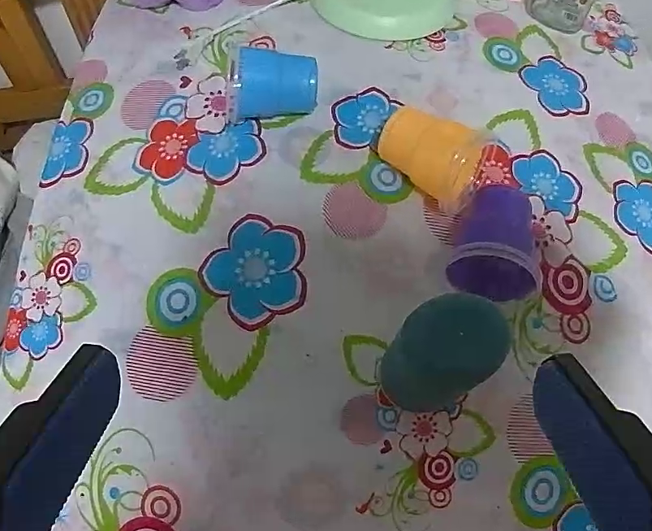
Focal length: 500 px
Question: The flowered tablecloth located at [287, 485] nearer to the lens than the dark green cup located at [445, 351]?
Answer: no

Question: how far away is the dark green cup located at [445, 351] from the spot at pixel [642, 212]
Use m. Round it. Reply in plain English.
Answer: Around 0.31 m.

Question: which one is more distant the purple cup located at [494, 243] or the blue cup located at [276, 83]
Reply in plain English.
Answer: The blue cup is the more distant one.

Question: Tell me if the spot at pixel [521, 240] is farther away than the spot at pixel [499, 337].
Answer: yes

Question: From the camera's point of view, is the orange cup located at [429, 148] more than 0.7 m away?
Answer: no

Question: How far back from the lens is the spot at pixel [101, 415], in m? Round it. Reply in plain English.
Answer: It's about 0.10 m away.

